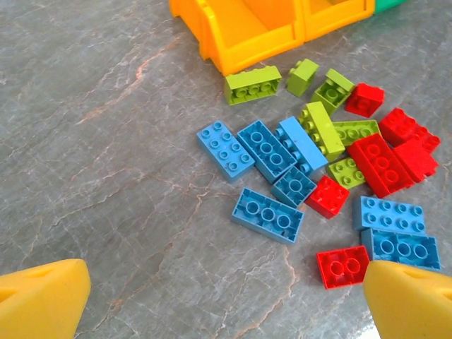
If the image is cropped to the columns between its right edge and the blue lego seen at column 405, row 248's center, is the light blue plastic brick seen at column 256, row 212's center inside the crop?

no

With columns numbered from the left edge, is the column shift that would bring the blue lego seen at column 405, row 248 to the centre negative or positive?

negative

